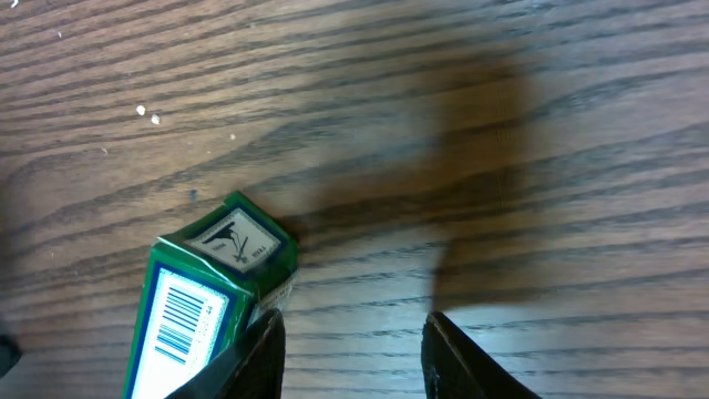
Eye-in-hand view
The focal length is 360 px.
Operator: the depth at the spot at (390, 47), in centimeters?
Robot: 8.6
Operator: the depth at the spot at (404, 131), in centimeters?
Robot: 9.1
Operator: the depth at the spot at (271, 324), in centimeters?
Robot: 8.4
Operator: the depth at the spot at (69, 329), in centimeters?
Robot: 15.1
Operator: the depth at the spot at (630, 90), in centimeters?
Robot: 7.6
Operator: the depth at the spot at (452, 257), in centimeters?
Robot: 9.7
